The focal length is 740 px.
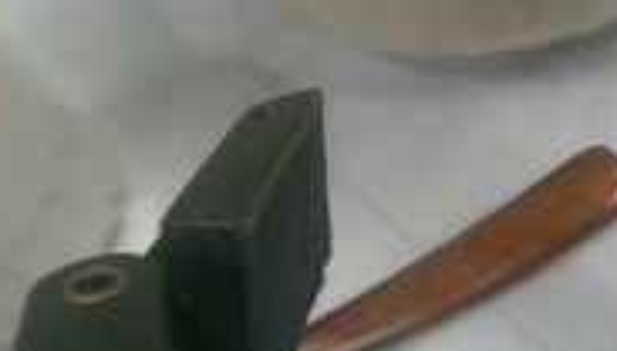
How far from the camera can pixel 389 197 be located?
17.1 cm

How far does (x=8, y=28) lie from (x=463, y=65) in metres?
0.146

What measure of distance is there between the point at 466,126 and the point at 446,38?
26 mm

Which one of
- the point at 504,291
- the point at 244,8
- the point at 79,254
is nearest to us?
the point at 504,291

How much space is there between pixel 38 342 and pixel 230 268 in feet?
0.055

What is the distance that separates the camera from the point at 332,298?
0.165 m

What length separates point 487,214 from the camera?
16.0 cm

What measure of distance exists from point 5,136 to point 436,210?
88mm

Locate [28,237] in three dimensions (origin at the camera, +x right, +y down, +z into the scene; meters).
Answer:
(-0.055, 0.012, 0.164)

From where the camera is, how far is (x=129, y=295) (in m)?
0.072

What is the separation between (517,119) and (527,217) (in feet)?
0.091

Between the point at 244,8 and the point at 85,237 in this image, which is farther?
the point at 244,8

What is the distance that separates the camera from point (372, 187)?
0.571 ft

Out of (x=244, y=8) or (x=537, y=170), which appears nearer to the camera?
(x=537, y=170)

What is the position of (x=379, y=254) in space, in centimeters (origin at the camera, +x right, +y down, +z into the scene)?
(1.6, 1.7, 16.6)

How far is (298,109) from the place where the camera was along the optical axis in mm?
99

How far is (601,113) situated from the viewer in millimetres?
161

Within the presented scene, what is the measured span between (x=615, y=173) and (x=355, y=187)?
60 millimetres

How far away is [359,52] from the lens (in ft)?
0.634

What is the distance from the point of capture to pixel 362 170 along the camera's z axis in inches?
6.96

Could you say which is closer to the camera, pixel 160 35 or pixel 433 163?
pixel 433 163

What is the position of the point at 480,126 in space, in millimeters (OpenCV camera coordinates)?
(41, -12, 171)

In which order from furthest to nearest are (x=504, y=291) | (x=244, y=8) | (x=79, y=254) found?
(x=244, y=8) > (x=79, y=254) > (x=504, y=291)
